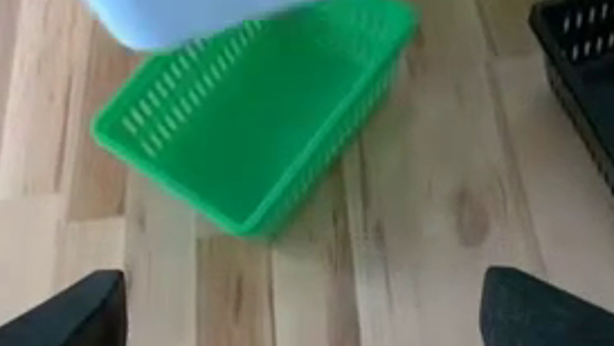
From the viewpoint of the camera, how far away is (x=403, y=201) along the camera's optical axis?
0.409 m

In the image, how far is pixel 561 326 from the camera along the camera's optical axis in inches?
3.46

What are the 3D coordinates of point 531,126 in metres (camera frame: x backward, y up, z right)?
(-0.419, 0.026, 0.125)

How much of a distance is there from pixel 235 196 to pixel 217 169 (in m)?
0.022

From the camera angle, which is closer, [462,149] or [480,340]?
[480,340]

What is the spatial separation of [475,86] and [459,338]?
0.490 feet

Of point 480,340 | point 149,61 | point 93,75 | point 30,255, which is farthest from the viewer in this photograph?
point 93,75

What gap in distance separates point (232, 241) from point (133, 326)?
73mm

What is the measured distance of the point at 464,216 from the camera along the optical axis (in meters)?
0.400

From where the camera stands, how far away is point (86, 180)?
447mm

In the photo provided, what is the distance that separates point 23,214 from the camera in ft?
1.451

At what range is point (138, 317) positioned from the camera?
1.314 feet

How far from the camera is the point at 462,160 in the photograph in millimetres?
415

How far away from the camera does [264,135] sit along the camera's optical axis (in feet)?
1.441

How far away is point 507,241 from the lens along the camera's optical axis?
390mm

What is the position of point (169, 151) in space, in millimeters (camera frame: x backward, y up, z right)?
(-438, 13, -84)

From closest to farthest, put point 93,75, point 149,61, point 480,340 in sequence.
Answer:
1. point 480,340
2. point 149,61
3. point 93,75

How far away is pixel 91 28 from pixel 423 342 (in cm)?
31.1

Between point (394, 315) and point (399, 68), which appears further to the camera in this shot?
point (399, 68)

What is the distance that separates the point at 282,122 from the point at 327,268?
3.81 inches

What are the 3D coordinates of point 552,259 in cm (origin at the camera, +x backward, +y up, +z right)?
(-38.3, -4.4, 12.4)

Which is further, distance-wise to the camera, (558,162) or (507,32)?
(507,32)
